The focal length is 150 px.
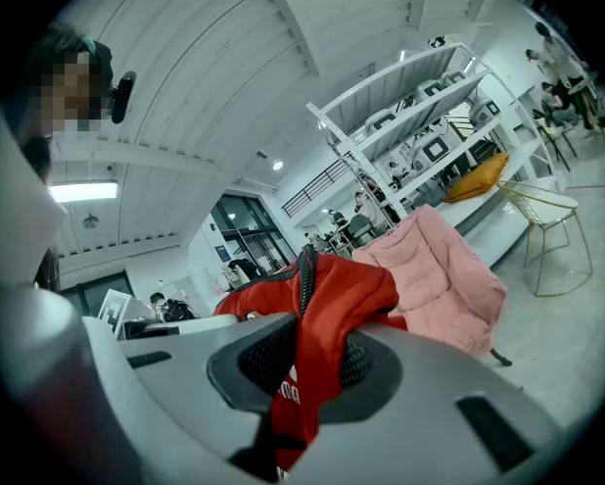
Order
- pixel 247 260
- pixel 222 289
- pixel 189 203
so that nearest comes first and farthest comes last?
pixel 189 203, pixel 222 289, pixel 247 260

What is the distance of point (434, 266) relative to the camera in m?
0.672

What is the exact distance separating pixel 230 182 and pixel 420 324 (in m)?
2.653

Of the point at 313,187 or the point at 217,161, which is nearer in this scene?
the point at 217,161

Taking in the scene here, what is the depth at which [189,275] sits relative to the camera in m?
2.228

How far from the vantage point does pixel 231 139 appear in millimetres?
1652

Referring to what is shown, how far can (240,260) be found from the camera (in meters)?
3.483

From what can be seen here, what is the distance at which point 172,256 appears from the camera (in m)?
2.345

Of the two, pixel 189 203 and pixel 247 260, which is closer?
pixel 189 203

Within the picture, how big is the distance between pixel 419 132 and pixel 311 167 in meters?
5.618

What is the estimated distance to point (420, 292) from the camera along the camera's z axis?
69.9 centimetres

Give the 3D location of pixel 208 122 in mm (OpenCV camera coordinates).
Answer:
(-1079, -1349, 1234)

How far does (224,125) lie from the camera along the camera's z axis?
55.24 inches

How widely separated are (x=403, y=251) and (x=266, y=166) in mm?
6059

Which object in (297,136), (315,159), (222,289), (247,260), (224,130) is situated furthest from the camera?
(315,159)

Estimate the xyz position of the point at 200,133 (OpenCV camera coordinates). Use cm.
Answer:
(-120.4, -126.6, 129.5)

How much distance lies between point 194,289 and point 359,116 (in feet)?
10.818

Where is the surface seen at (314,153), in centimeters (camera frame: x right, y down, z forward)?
(53.1, -398.2, 598.7)

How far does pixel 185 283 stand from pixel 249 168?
461.6 centimetres

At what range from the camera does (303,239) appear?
6516 mm

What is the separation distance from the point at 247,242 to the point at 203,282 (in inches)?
101.58

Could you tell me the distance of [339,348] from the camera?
3.13 inches

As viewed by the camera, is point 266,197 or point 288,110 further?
point 266,197
